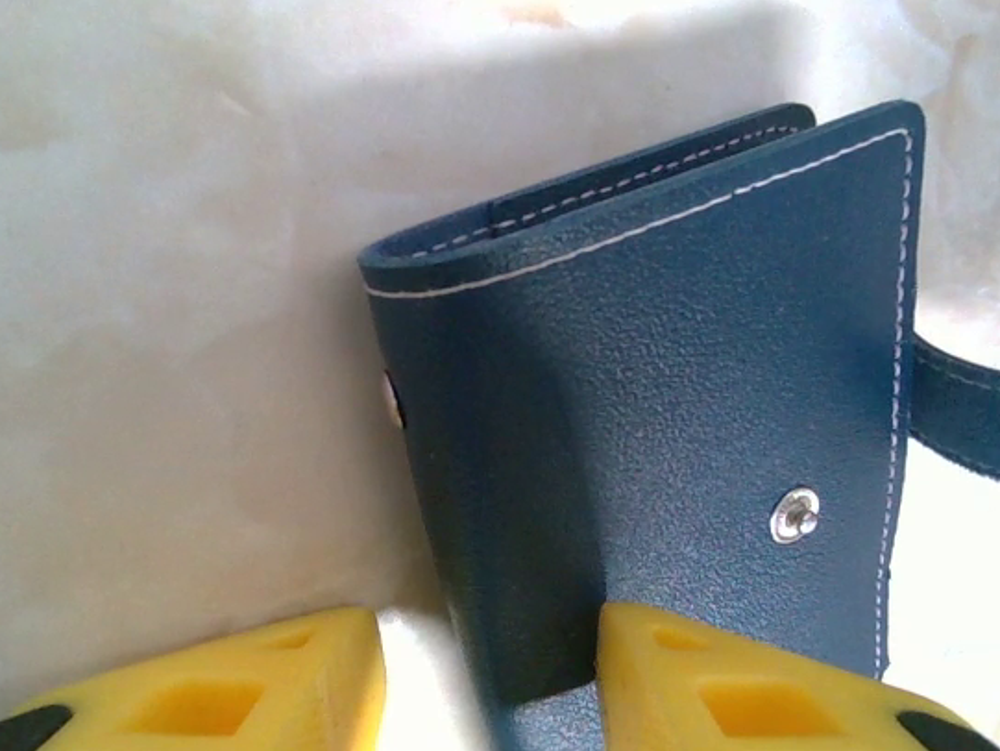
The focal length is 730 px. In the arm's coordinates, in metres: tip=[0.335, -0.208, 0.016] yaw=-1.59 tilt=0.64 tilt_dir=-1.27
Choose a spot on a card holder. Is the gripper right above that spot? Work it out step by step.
Card holder: pixel (671, 400)
Spot straight below the gripper: (480, 634)
Error right in the picture ≈ 0.017 m
Error up in the picture ≈ 0.032 m
Picture right, in the arm's axes = (cos(yaw), sin(yaw)) = (cos(-1.59), sin(-1.59)) = (-0.019, -1.000)
Picture up, in the arm's axes = (-sin(yaw), cos(yaw)) = (1.000, -0.019)
Move = error right × picture right + error up × picture up = 0.017 × (-0.019, -1.000) + 0.032 × (1.000, -0.019) = (0.032, -0.018) m
New position = tip + move = (0.335, -0.208) + (0.032, -0.018) = (0.367, -0.226) m
Length of the move = √(0.032² + (-0.018)²) = 0.037 m
Lined up (within 0.02 m)? 0.037 ≥ 0.02, so no
